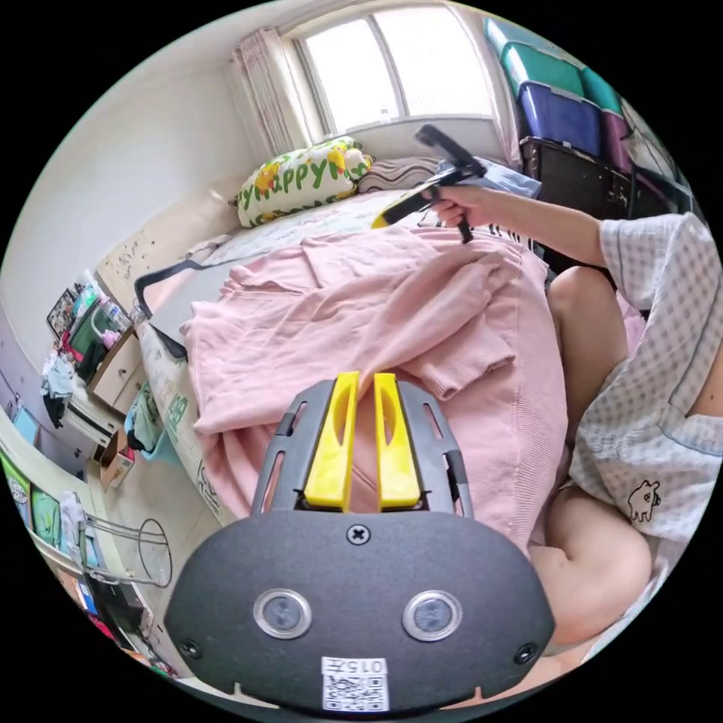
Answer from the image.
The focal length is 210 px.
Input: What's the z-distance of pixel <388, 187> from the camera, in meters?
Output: Roughly 1.252 m from the viewpoint.
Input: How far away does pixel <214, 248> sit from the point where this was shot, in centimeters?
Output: 136.8 cm, roughly.
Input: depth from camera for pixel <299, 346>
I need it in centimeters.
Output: Estimated at 31.9 cm.
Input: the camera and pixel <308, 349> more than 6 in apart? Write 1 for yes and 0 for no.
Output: 1
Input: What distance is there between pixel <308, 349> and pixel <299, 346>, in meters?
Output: About 0.025 m apart.
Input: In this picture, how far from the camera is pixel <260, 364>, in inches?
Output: Maybe 12.1 in.
